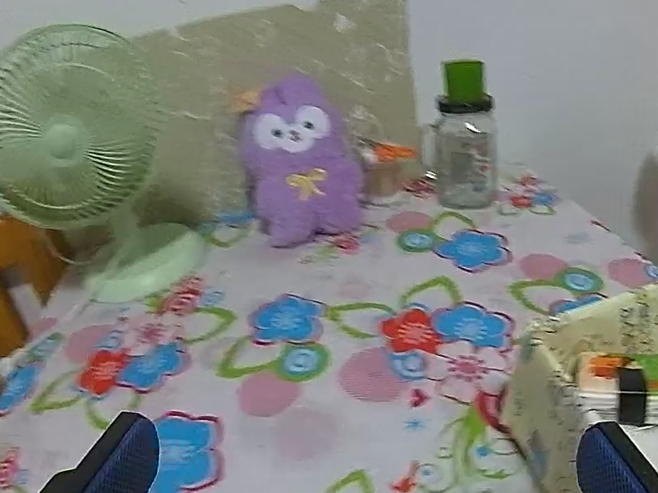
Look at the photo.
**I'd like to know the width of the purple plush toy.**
Approximately 128 millimeters

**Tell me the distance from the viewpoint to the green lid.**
Approximately 567 millimeters

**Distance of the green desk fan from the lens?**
Approximately 399 millimeters

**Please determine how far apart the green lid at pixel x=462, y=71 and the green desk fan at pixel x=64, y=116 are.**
Approximately 444 millimeters

